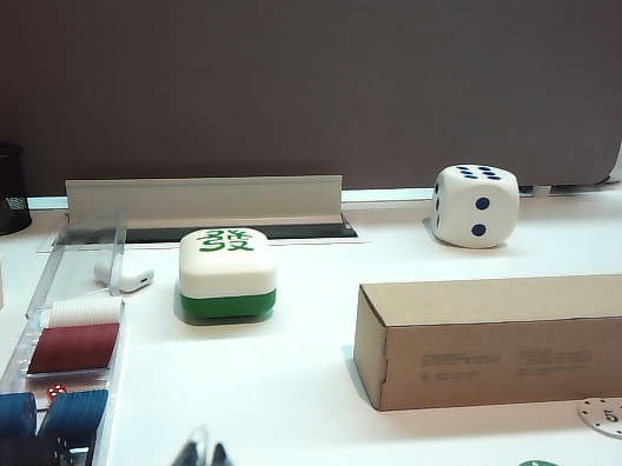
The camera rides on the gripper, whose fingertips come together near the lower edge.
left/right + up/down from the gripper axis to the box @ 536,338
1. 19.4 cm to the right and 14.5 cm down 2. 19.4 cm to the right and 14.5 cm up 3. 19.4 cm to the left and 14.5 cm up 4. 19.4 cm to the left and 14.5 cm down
1. 19.4 cm to the right and 14.5 cm down

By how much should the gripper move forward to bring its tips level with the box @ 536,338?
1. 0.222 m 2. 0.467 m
1. 0.222 m

